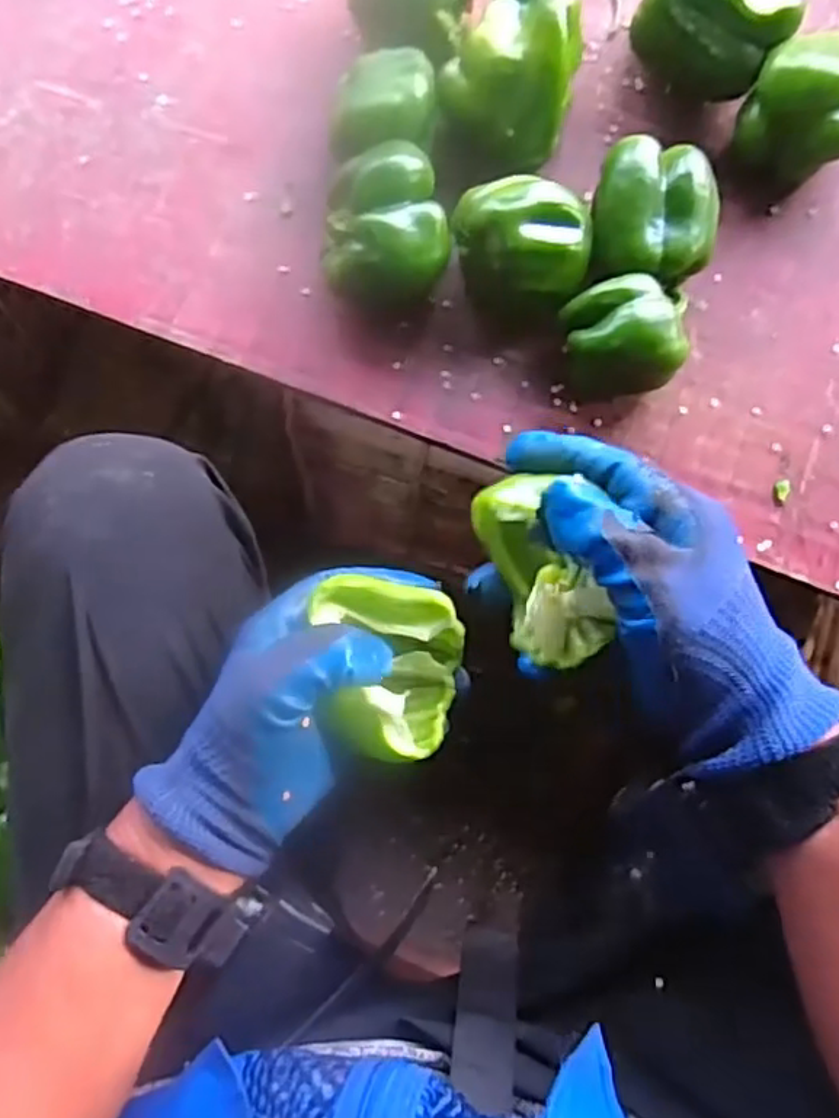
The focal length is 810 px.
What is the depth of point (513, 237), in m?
0.441
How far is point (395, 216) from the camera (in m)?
0.430
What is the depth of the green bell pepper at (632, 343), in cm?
46.6
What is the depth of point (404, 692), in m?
0.351
